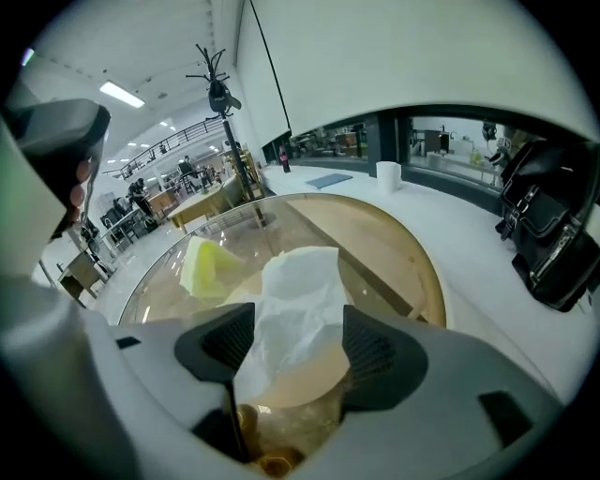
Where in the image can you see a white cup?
[386, 174]

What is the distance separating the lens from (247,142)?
2.532 metres

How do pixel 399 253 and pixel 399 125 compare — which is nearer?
pixel 399 253

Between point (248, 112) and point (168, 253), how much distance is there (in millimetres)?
2979

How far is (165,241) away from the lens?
1.861 m

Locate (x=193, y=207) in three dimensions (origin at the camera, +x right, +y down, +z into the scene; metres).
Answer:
(-0.797, -0.229, 0.943)

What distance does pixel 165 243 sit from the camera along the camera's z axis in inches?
70.50

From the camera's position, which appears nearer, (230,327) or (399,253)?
(230,327)

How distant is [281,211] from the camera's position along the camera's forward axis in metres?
0.456

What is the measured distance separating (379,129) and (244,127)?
2.908 m

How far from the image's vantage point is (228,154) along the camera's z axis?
11.085 feet

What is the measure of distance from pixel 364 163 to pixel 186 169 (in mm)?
5631

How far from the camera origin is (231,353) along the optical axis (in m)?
0.061

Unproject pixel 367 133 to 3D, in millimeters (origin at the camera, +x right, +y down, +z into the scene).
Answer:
(312, -462, 509)

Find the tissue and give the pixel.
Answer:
[294,294]

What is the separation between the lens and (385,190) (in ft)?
1.471

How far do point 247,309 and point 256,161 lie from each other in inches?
127.04

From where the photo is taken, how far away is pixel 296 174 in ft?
3.505

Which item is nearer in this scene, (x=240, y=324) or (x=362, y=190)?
(x=240, y=324)
